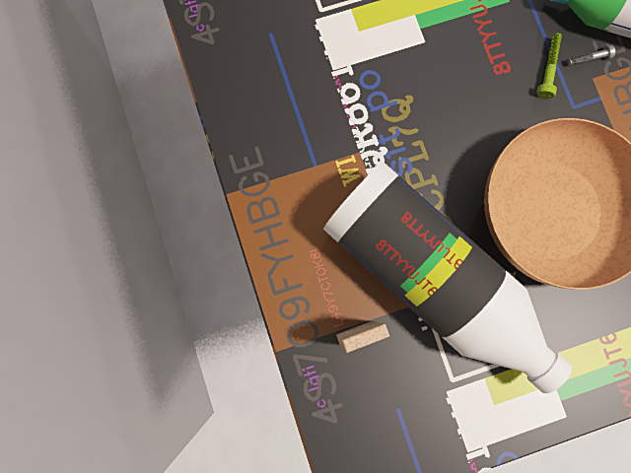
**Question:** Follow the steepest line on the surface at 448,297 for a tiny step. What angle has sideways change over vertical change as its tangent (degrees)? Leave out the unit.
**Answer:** 64

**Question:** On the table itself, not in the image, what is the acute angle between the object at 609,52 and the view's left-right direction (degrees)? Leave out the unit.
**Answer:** 15

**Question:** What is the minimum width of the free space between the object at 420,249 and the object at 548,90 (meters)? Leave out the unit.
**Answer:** 0.147

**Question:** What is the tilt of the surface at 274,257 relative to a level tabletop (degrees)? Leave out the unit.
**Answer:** 0

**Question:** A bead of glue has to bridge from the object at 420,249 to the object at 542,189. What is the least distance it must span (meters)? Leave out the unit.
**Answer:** 0.009

